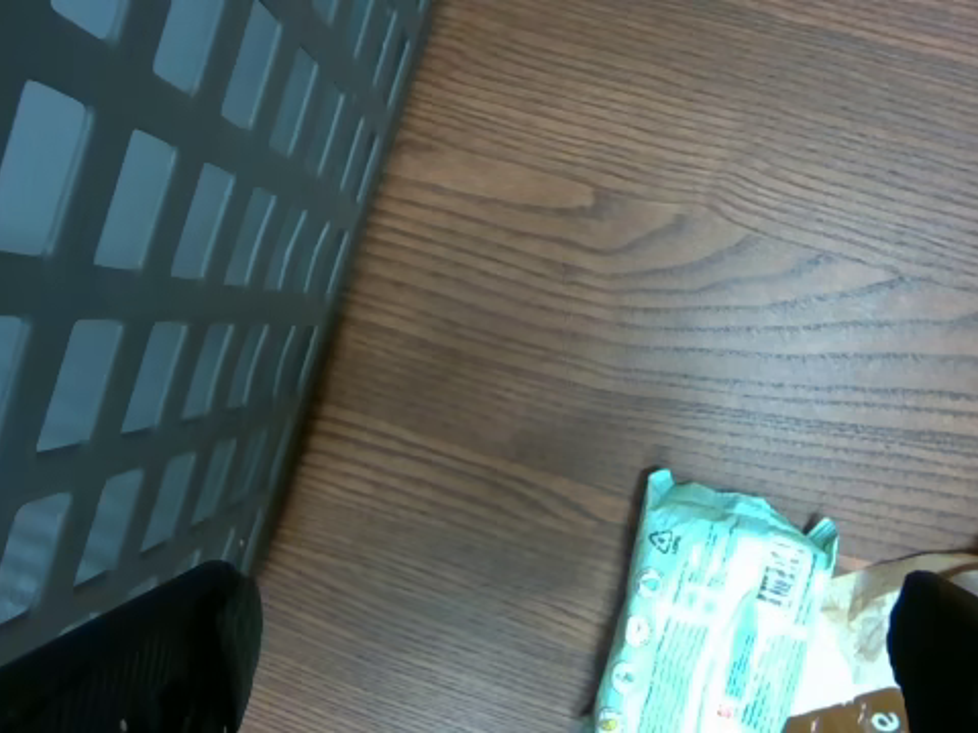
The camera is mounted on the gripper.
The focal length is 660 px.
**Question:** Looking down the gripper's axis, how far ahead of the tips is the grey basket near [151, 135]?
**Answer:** 0.056 meters along the approach axis.

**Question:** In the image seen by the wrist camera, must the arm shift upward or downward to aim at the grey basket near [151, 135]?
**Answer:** Go up to aim at the grey basket near [151, 135].

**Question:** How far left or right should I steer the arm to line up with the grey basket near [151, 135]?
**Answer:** Maybe 0.075 meters to the left.

